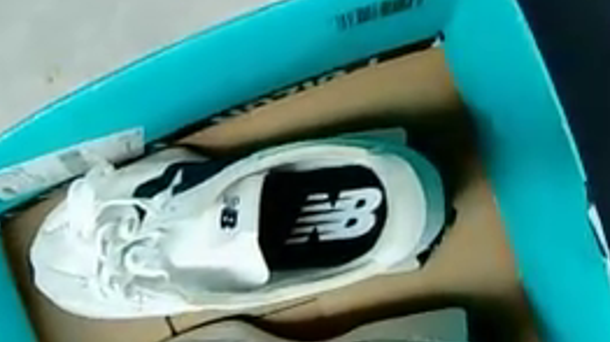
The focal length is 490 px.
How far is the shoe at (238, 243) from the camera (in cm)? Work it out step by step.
True span ≈ 7.2 cm
Edge pixels: (232, 161), (243, 307)
Apparent span = √((243 − 232)² + (307 − 161)²) = 146 px
Distance = focal length × true span ÷ apparent span = 490 × 7.2 ÷ 146 = 24.2 cm
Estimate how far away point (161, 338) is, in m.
0.33
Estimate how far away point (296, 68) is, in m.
0.26
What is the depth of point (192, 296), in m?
0.23
